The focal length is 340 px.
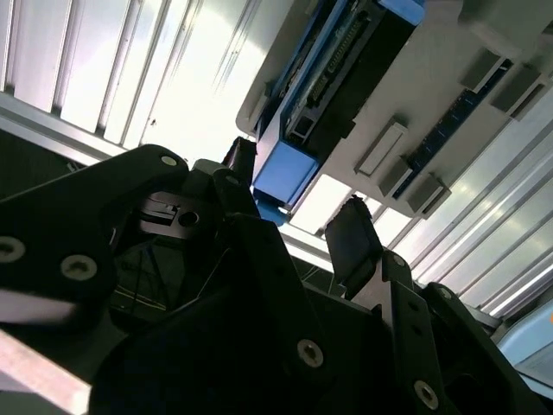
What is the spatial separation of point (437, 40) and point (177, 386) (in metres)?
0.298

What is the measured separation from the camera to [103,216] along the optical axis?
0.075m

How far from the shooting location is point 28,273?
55 mm

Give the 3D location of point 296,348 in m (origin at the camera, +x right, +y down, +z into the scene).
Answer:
(0.004, 0.026, 0.062)

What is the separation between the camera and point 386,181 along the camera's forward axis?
1.048 feet

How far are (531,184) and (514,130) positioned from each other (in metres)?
0.067

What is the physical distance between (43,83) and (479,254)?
18.44 inches

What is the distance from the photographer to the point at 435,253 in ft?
1.262

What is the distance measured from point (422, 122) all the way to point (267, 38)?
150 millimetres

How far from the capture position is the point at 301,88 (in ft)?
0.544

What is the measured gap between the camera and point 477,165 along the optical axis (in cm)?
32.8

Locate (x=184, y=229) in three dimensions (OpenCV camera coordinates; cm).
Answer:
(-2.7, 0.7, 10.2)

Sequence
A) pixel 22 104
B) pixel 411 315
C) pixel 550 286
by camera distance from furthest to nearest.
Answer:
1. pixel 550 286
2. pixel 22 104
3. pixel 411 315

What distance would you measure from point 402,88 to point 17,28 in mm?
314

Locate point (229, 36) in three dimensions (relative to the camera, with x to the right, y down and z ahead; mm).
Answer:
(-36, -135, 272)

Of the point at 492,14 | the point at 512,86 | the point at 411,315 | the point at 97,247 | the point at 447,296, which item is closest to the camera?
the point at 97,247

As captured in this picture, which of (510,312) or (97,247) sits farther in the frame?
(510,312)

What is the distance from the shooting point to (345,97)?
0.143 m

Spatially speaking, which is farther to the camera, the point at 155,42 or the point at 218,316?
the point at 155,42

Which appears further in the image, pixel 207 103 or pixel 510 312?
pixel 510 312

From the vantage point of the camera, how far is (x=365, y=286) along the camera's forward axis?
0.382 ft

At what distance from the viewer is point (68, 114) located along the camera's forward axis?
0.307 meters
